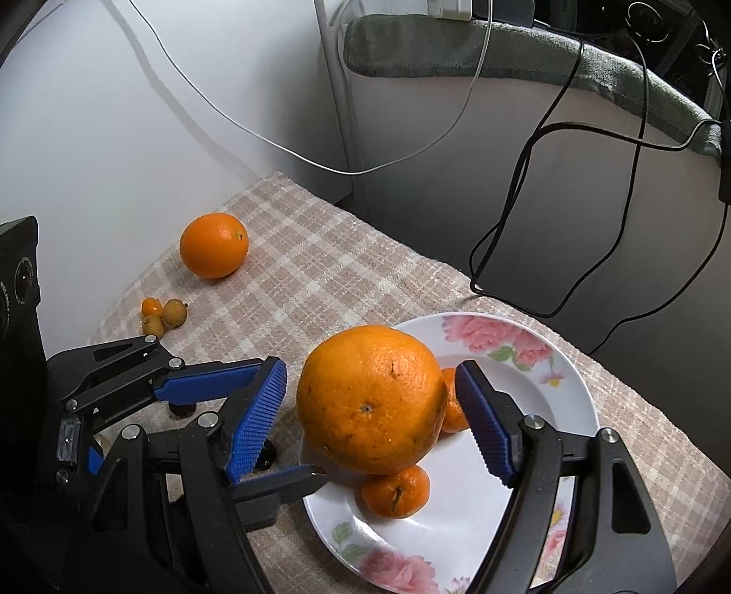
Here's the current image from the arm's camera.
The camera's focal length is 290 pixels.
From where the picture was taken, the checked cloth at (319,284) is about 25cm away.
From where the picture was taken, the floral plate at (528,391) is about 16cm away.
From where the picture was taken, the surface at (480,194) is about 31cm away.
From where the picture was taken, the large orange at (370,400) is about 11cm away.
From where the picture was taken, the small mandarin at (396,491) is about 12cm away.
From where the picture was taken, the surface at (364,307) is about 23cm away.
